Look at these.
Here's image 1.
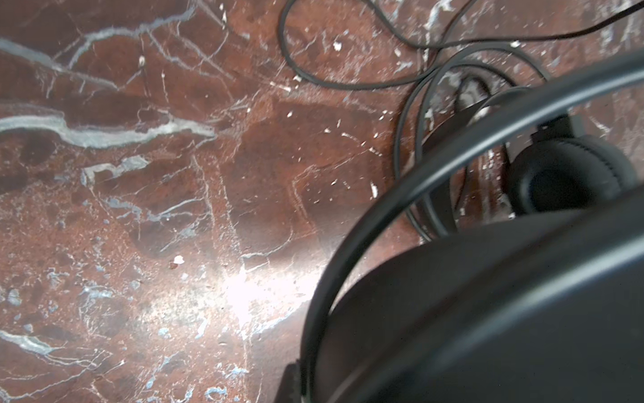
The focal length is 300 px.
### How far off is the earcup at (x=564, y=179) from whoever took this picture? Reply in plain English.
The camera is 29.6 centimetres from the earcup at (x=564, y=179).

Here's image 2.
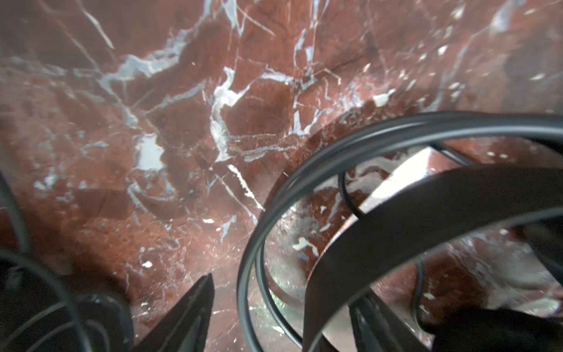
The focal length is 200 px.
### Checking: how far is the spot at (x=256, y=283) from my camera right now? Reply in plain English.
It's roughly 14.3 centimetres from the lens.

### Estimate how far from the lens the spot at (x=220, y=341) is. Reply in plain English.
It's roughly 17.2 centimetres from the lens.

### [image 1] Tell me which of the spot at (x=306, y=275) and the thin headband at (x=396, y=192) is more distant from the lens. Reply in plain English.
It would be the spot at (x=306, y=275).

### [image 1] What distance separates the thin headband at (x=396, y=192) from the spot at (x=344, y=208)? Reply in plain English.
Around 19.2 centimetres, point to point.

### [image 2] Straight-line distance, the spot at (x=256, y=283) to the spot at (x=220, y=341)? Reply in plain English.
Best guess: 7.8 centimetres.

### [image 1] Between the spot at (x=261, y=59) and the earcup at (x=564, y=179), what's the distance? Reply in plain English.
It comes to 29.5 centimetres.

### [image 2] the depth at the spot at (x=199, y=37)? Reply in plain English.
Depth: 8.4 centimetres.

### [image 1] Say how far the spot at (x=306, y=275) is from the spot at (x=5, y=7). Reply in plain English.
23.5 centimetres

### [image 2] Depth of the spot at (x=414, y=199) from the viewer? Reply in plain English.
8.5 centimetres or so.

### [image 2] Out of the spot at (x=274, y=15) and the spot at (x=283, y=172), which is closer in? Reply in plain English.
The spot at (x=274, y=15), by the look of it.

